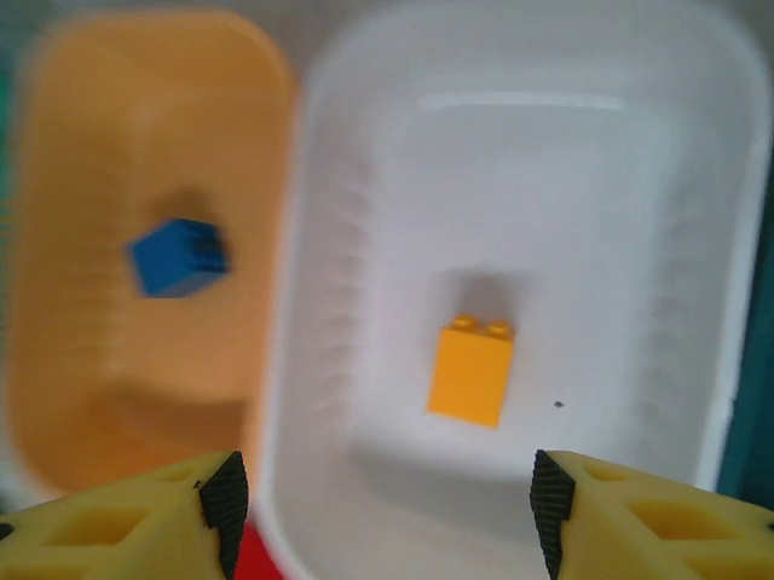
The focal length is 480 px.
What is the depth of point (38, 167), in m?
0.251
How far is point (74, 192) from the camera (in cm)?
27.0
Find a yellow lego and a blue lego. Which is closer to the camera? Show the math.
Yellow lego: pixel (474, 355), depth ≈ 20.5 cm
Blue lego: pixel (178, 259), depth ≈ 25.1 cm
Compare the depths: 20.5 < 25.1
Closer to the camera: yellow lego
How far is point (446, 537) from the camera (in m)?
0.244
